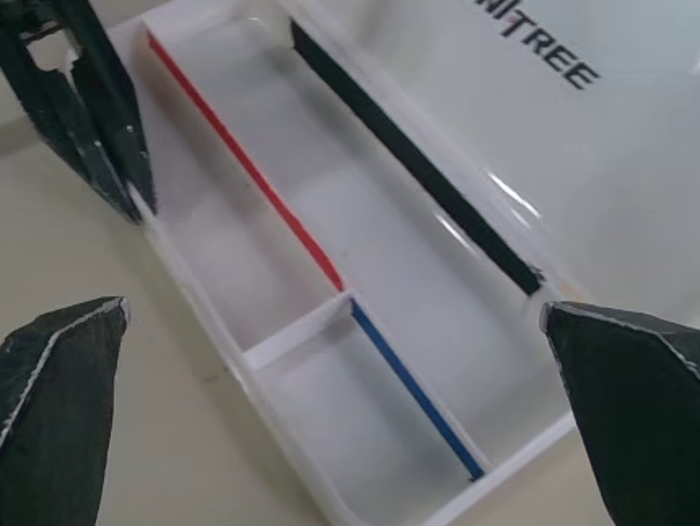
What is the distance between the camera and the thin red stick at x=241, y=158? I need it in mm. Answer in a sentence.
Measured from the camera, the thin red stick at x=241, y=158 is 207 millimetres away.
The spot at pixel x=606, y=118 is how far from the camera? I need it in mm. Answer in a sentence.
From the lens, the spot at pixel x=606, y=118 is about 185 millimetres away.
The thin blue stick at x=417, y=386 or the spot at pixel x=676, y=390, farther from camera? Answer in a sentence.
Given the thin blue stick at x=417, y=386 and the spot at pixel x=676, y=390, the farther one from the lens is the thin blue stick at x=417, y=386.
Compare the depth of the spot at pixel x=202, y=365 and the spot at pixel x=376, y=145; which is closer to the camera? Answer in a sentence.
Weighing the spot at pixel x=202, y=365 against the spot at pixel x=376, y=145 for camera distance, the nearer is the spot at pixel x=202, y=365.
